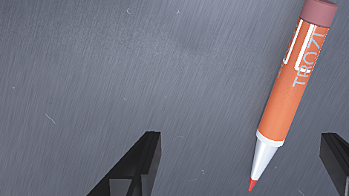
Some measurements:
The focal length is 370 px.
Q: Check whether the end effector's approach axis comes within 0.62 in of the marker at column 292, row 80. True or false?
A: False.
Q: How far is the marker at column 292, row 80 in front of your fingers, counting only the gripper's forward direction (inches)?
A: Roughly 3.5 in.
